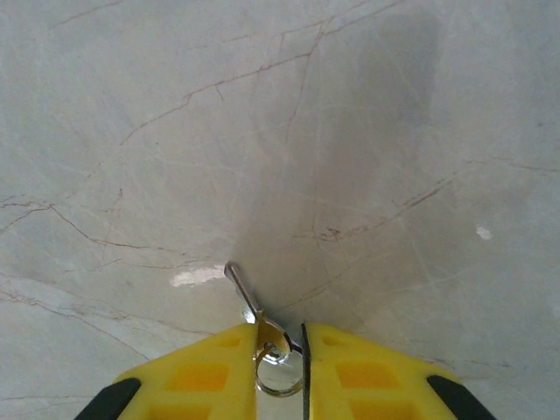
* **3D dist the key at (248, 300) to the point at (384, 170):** 4.8 centimeters
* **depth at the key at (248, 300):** 9.1 centimeters
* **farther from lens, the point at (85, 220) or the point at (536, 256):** The point at (85, 220)
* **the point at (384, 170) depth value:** 7.3 centimeters
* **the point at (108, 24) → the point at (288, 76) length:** 4.2 centimeters
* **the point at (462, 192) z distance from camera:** 7.2 centimeters
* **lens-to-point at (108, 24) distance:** 7.5 centimeters
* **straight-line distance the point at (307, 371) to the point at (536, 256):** 5.5 centimeters
